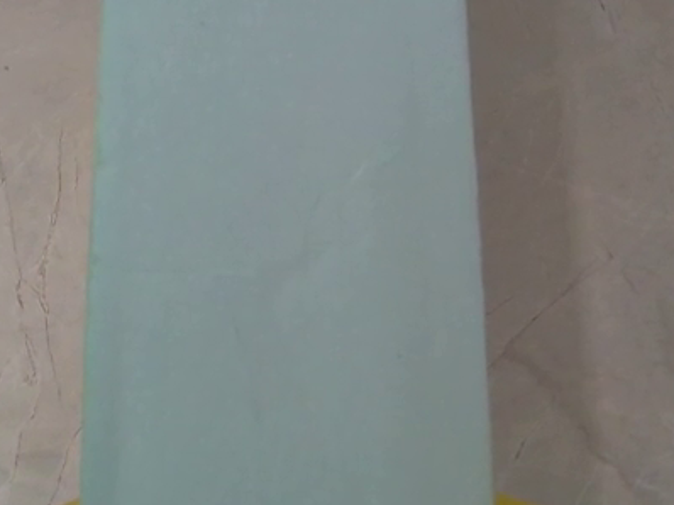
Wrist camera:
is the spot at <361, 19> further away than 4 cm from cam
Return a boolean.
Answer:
True
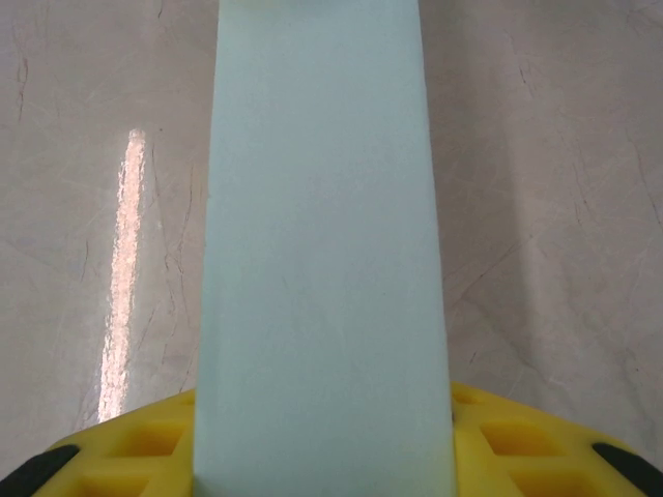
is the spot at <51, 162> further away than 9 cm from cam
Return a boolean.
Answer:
True
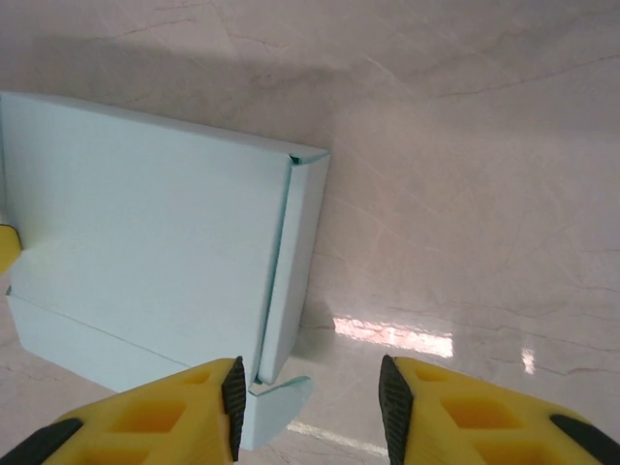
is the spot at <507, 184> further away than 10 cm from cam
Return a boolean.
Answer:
True
